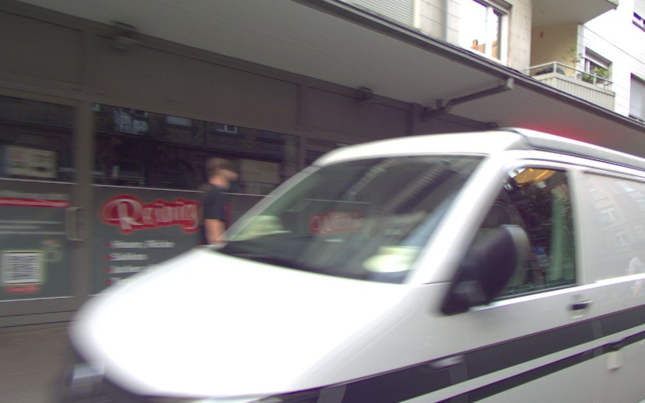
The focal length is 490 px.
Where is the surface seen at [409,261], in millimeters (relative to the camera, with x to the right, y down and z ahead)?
(609, 403, 3382)

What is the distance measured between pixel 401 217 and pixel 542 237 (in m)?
0.86

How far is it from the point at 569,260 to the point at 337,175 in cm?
148

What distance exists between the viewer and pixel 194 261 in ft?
7.90

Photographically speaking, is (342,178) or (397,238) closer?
(397,238)

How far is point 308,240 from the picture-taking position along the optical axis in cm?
248

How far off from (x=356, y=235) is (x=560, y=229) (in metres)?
1.08

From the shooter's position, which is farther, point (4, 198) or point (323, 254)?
point (4, 198)

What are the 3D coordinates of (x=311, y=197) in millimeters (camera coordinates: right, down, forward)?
(-62, -21, 3223)

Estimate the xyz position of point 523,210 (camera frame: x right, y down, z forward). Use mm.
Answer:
(992, 40, 2348)

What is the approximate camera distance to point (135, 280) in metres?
2.46

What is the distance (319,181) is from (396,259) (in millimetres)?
832

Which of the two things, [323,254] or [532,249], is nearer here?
[323,254]

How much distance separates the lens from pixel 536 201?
6.99 ft

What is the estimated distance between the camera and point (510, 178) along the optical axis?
89.2 inches

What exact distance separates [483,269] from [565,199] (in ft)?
1.95

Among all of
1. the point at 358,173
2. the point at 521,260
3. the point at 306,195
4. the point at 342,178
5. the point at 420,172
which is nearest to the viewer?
the point at 420,172

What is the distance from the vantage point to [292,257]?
2.10 metres

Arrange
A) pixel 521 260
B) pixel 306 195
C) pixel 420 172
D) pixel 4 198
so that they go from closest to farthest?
pixel 420 172 < pixel 521 260 < pixel 306 195 < pixel 4 198

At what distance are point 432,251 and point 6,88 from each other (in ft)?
15.9

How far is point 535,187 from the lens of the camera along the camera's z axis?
2293 mm

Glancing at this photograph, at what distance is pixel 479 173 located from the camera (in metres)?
1.91

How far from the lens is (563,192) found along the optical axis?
2.53 m
